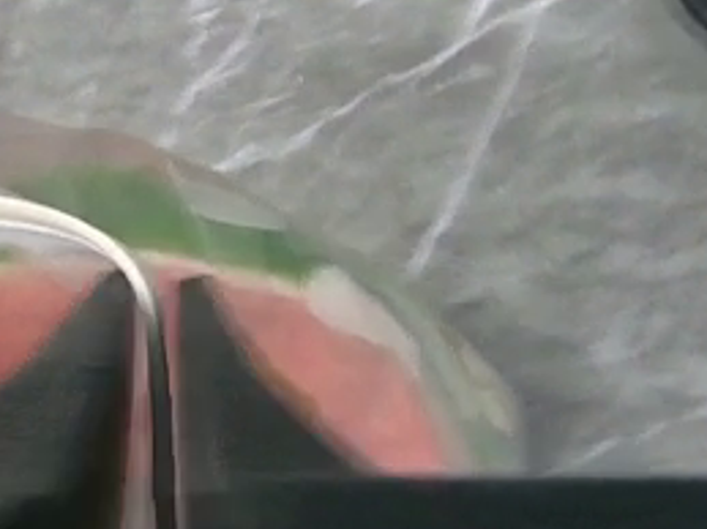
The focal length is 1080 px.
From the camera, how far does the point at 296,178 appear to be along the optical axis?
0.398m

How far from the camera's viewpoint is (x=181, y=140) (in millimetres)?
404

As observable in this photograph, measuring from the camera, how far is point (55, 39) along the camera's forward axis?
16.36 inches

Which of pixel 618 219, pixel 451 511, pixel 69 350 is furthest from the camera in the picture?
pixel 618 219

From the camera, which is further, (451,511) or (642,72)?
(642,72)

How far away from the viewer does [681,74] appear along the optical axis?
38.7 cm

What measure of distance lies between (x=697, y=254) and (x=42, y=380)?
31.4 centimetres

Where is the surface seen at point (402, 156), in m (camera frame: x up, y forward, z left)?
(0.039, 0.394, -0.017)

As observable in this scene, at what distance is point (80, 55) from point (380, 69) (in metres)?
0.119

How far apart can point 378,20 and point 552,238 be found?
0.102 metres

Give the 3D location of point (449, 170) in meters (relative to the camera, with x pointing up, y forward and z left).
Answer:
(0.034, 0.392, -0.033)

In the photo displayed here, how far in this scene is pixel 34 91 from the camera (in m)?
0.412

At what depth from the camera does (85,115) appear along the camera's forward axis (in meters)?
0.408

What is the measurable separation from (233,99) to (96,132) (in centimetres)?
5.4

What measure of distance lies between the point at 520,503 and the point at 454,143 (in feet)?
1.189

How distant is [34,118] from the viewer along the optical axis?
410 millimetres

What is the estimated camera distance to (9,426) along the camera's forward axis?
0.090 meters

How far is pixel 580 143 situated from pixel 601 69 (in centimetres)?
2.8

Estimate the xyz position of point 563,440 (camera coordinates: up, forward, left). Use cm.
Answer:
(-5.8, 37.8, -6.8)

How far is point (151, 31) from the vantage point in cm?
41.1

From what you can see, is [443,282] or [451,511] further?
[443,282]

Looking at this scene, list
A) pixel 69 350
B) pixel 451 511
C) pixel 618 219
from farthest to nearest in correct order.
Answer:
1. pixel 618 219
2. pixel 69 350
3. pixel 451 511
